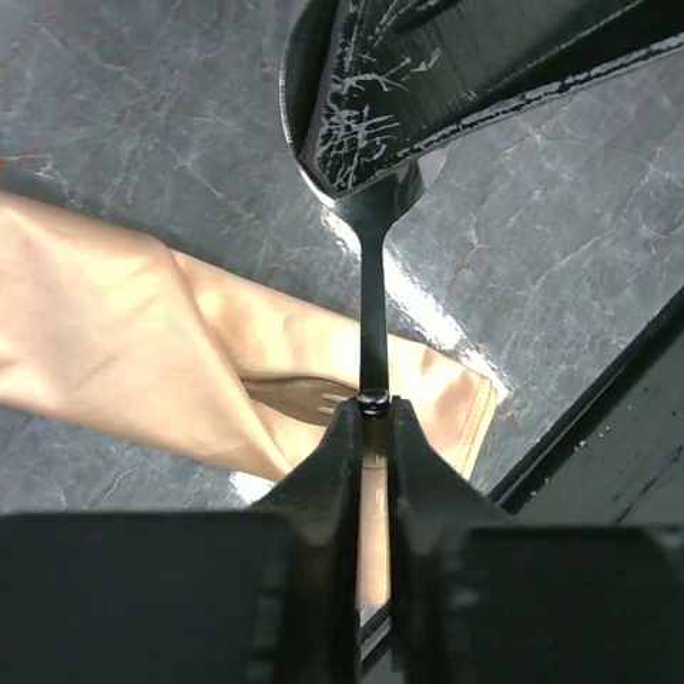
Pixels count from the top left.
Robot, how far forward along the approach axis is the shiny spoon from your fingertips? 2.8 cm
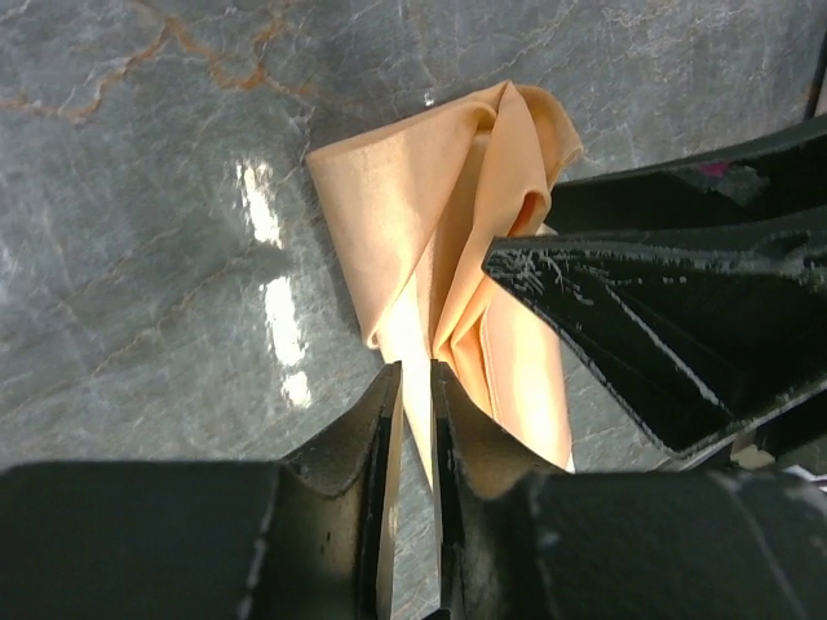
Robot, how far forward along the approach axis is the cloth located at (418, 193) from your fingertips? 6.2 cm
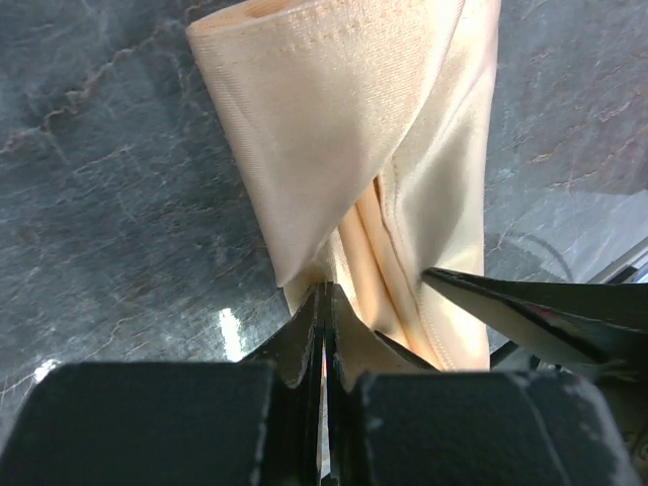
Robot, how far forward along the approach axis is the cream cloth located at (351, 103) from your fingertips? 1.8 cm
